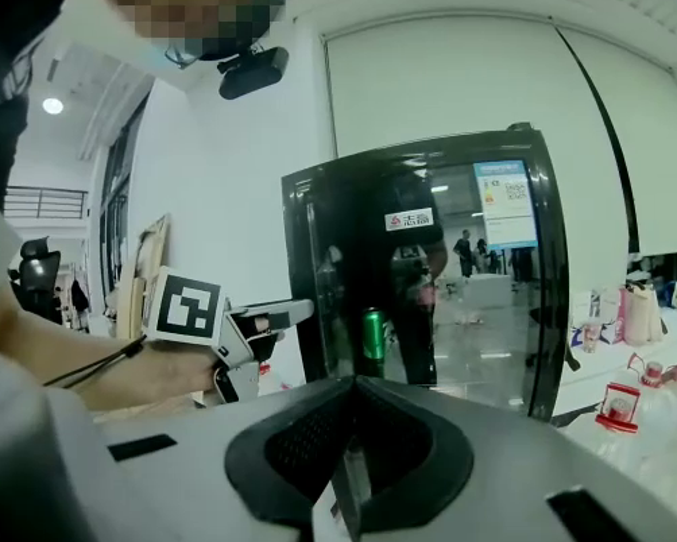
> Give the pixel coordinates of a green can.
column 371, row 337
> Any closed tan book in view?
no
